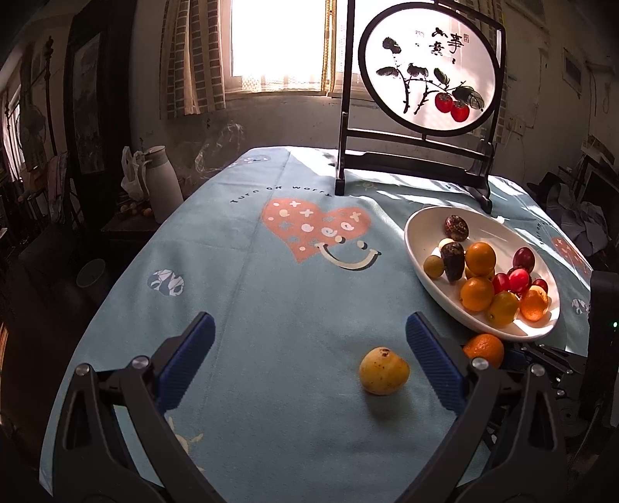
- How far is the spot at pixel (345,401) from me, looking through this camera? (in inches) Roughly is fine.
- I'd estimate 6 in.
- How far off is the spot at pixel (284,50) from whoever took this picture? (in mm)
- I'd estimate 809 mm.
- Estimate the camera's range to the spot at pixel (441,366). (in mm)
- Roughly 75 mm from the viewpoint.
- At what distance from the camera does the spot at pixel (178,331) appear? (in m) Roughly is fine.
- Maybe 0.19 m.
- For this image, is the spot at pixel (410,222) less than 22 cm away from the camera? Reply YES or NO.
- NO.
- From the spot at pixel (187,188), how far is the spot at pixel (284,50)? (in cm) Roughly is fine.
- That's roughly 78 cm.
